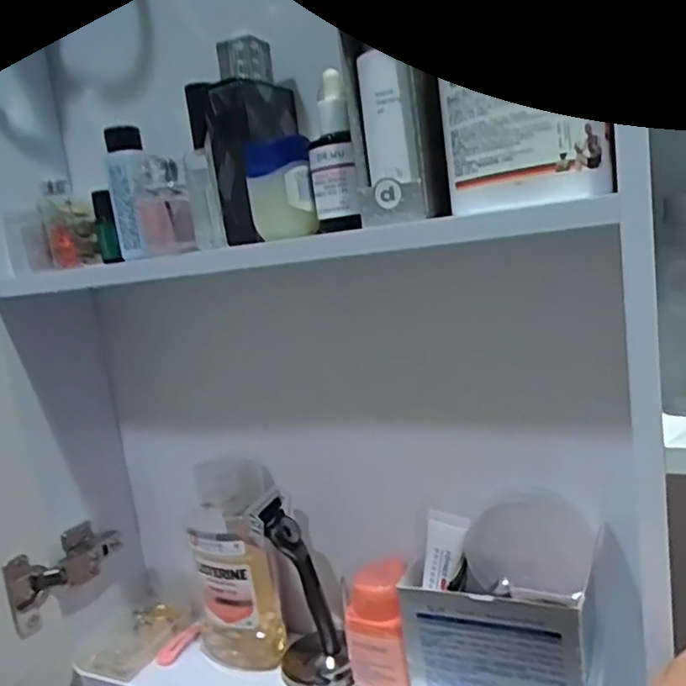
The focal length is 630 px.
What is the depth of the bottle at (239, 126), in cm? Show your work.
Edge pixels: (225, 40), (258, 242)
True size ≈ 13.7 cm
Apparent size = √((258 - 225)² + (242 - 40)²) = 205 px
Distance = focal length × true size / apparent size = 630 × 13.7 / 205 = 42.1 cm
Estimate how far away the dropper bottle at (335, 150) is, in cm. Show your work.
Edge pixels: (323, 71), (341, 231)
True size ≈ 9.5 cm
Apparent size = √((341 - 323)² + (231 - 71)²) = 161 px
Distance = focal length × true size / apparent size = 630 × 9.5 / 161 = 37.2 cm
